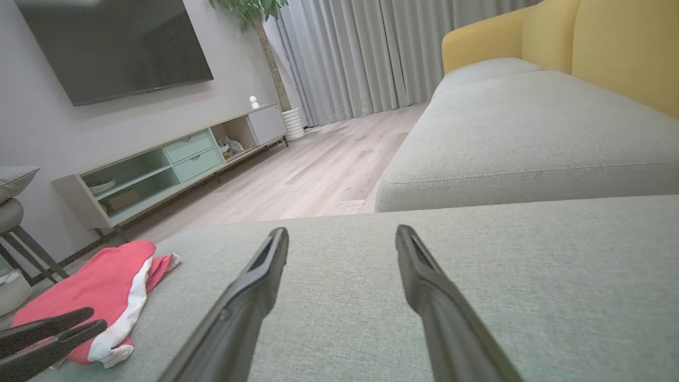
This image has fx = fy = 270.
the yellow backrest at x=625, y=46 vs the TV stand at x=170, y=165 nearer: the yellow backrest
